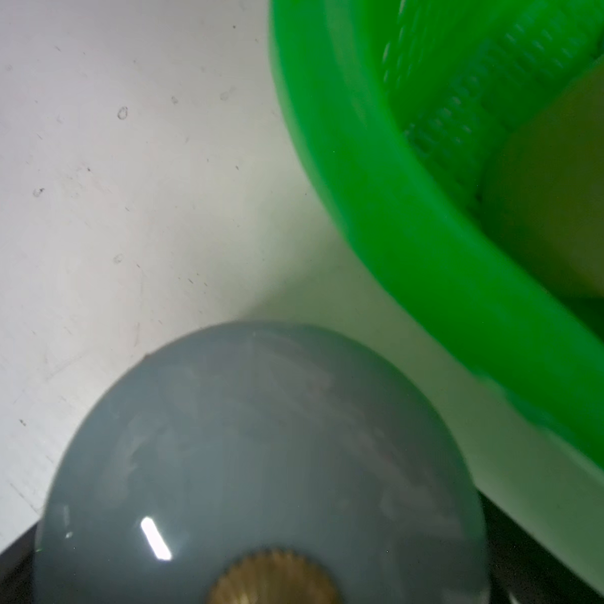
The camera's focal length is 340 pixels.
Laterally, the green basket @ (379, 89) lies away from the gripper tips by 1.6 centimetres to the right.
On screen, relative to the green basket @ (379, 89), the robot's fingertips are lower.
